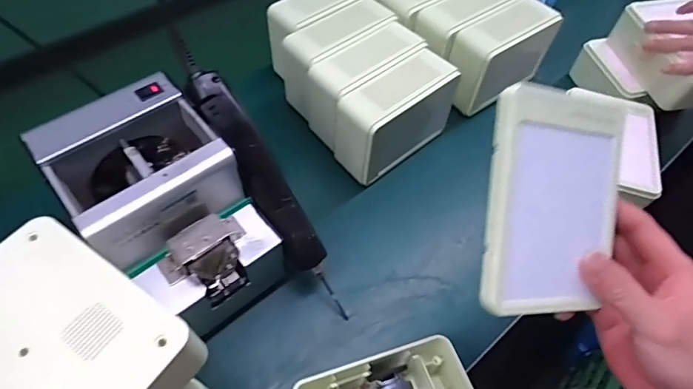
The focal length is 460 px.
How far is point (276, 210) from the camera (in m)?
0.406
